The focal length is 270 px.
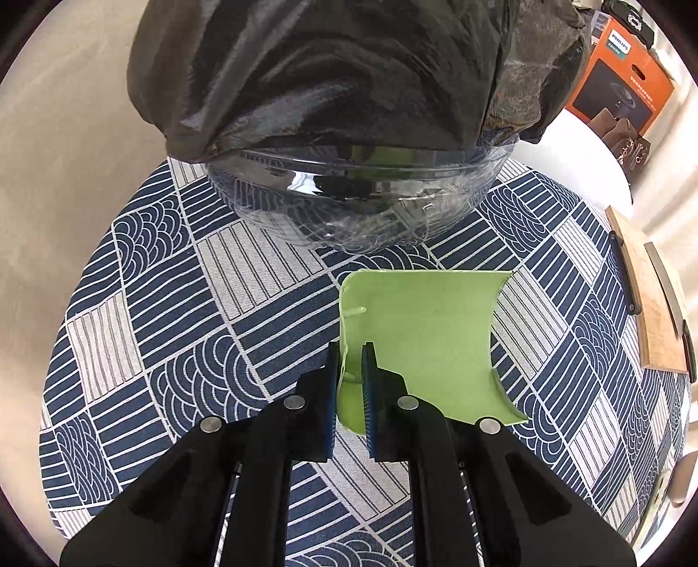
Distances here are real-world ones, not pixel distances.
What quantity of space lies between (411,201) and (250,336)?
0.12 meters

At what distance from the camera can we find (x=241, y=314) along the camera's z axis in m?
0.16

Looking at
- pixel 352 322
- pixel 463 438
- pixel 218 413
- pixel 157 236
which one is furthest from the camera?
pixel 157 236

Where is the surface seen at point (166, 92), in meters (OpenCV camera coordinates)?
(-0.059, -0.061, 0.055)

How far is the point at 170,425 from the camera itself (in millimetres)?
123

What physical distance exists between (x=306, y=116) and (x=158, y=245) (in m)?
0.18

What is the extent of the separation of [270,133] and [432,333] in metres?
0.10

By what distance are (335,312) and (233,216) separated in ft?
0.37

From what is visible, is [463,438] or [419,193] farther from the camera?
[419,193]

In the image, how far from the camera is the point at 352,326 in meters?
0.11

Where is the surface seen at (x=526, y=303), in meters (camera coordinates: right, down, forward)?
(0.142, 0.016, 0.182)

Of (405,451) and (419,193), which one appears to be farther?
(419,193)

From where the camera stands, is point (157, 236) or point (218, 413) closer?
point (218, 413)

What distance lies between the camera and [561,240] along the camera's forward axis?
0.721 feet

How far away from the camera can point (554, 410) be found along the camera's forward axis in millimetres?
144

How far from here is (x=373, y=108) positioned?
62 millimetres

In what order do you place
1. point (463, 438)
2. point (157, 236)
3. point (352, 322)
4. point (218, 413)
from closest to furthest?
1. point (463, 438)
2. point (352, 322)
3. point (218, 413)
4. point (157, 236)

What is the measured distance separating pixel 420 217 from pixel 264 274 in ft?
0.35

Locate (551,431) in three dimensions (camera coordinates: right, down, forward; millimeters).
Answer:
(153, 112, 137)

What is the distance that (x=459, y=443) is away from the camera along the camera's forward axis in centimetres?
6.0

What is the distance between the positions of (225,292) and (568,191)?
1.394 ft

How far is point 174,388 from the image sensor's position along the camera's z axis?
0.441 ft

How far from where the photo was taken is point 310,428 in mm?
70
